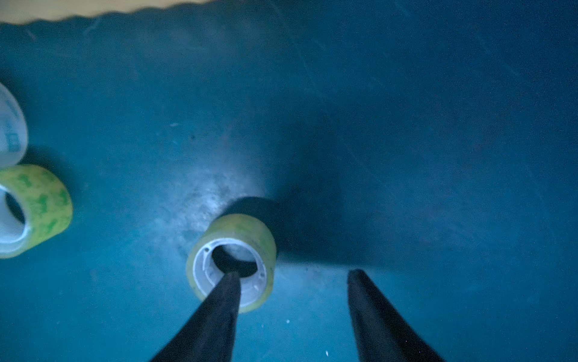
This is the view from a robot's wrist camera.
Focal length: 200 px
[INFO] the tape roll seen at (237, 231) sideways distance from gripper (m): left by 0.024
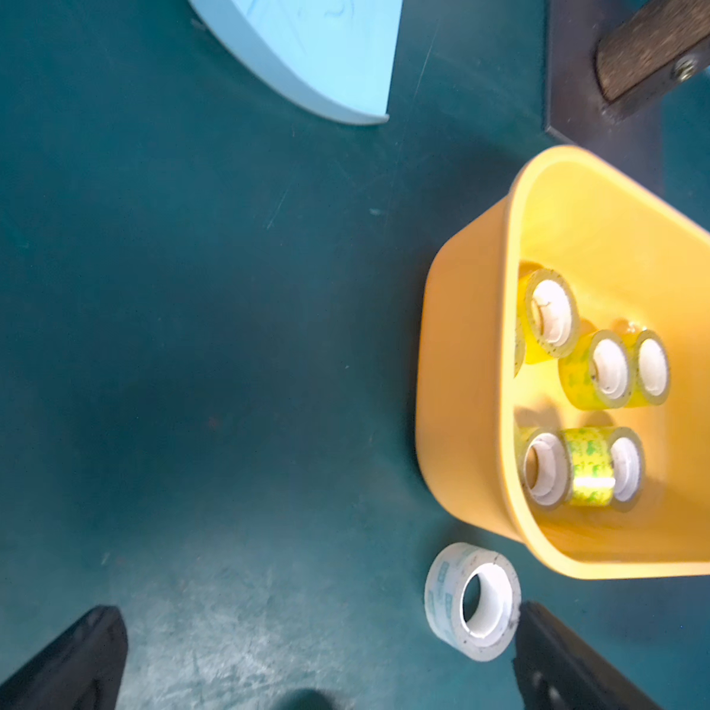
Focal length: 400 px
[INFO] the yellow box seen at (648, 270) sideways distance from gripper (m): right by 0.190
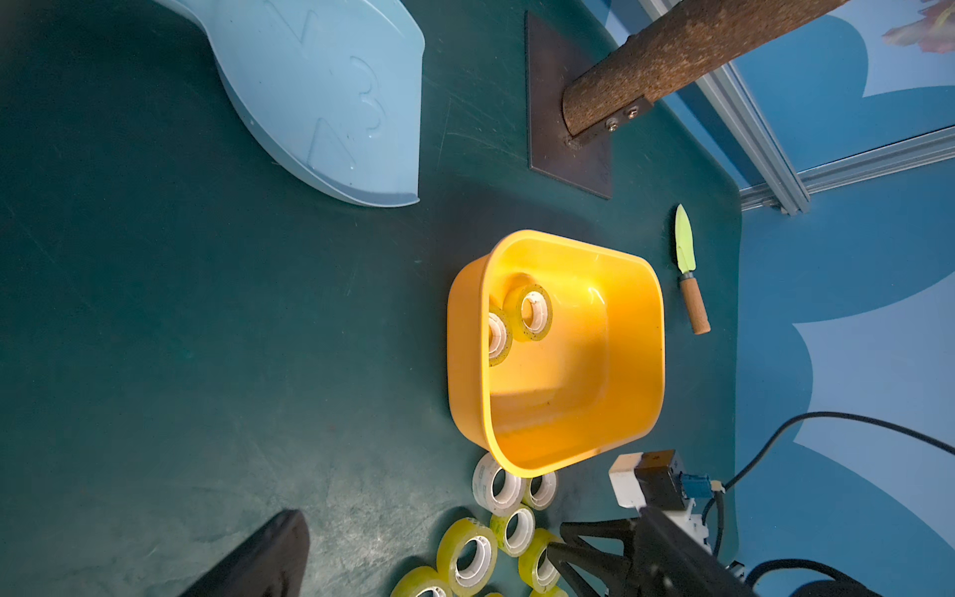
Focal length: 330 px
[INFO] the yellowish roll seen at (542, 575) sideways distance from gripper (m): right by 0.066
